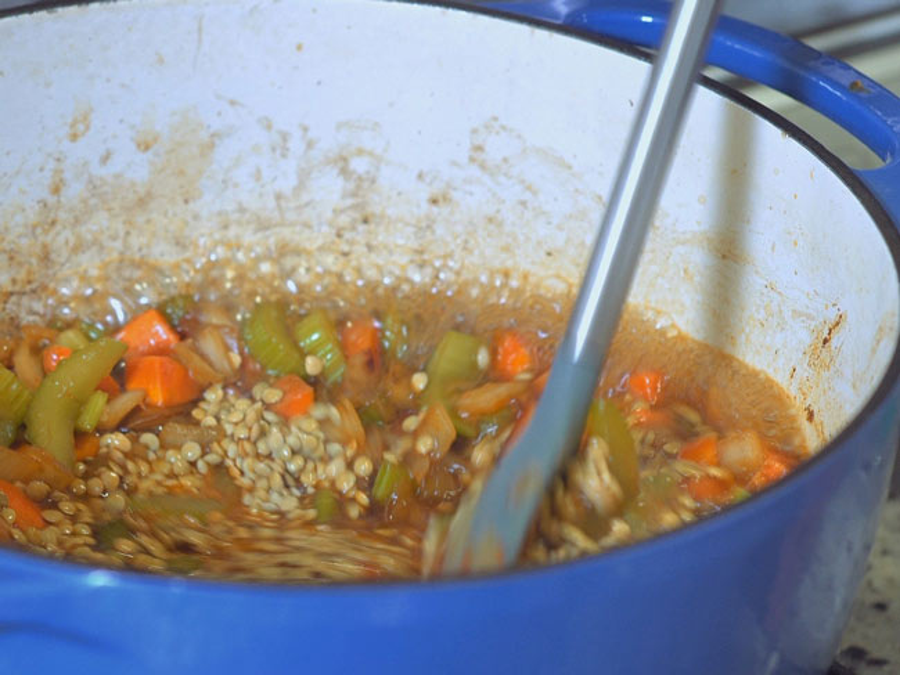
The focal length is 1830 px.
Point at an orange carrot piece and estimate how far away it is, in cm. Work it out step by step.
Location: (161, 381)
Edges: (125, 368), (198, 394)
Span in the image = sqrt((198 - 125)**2 + (394 - 368)**2) = 77 px
Actual span ~ 2.1 cm
Distance = focal length * actual span / span in the image = 1830 * 2.1 / 77 = 49.9 cm
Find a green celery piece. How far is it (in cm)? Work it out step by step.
Location: (68, 397)
Edges: (39, 447), (104, 338)
Span in the image = sqrt((104 - 39)**2 + (447 - 338)**2) = 127 px
Actual span ~ 3.3 cm
Distance = focal length * actual span / span in the image = 1830 * 3.3 / 127 = 47.6 cm
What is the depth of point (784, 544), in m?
0.34
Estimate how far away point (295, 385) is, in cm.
49.1
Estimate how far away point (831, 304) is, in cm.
43.7
